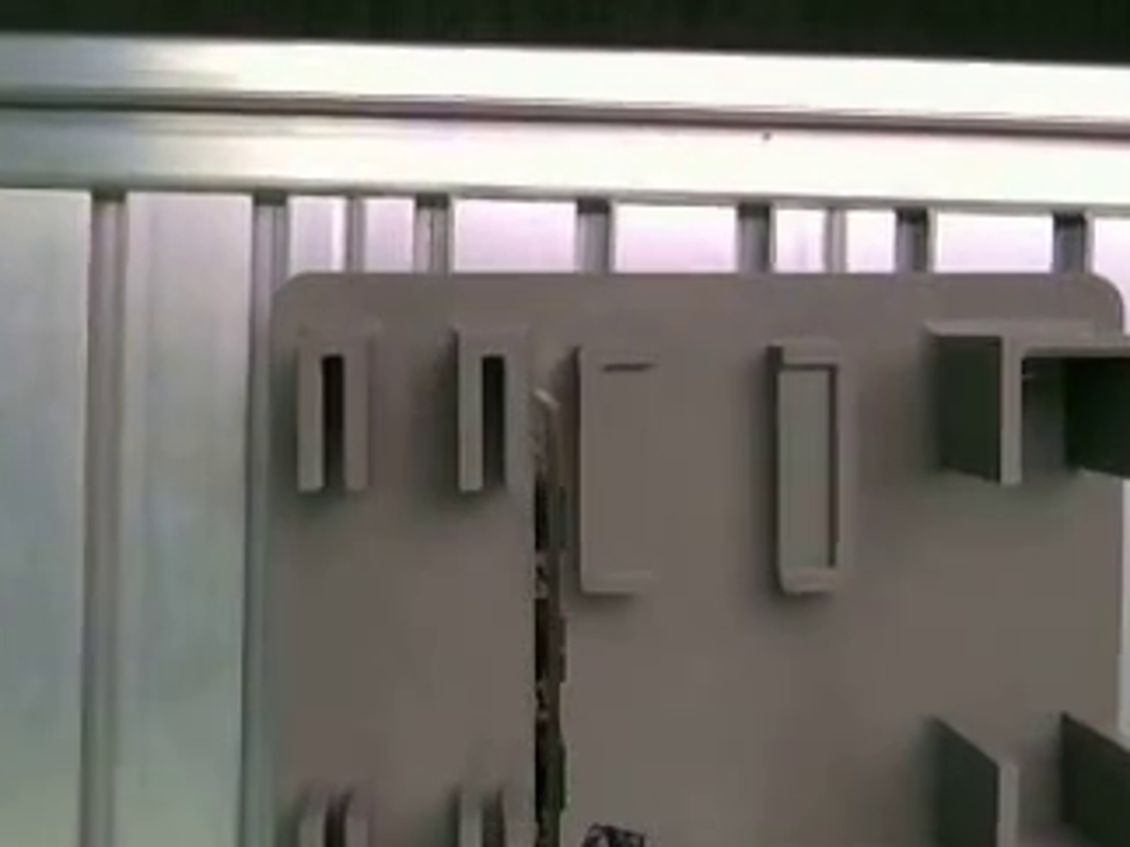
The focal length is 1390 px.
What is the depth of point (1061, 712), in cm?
33.9
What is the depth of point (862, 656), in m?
0.337
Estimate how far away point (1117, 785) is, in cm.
31.2
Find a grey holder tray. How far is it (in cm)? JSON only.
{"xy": [841, 572], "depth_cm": 32.5}
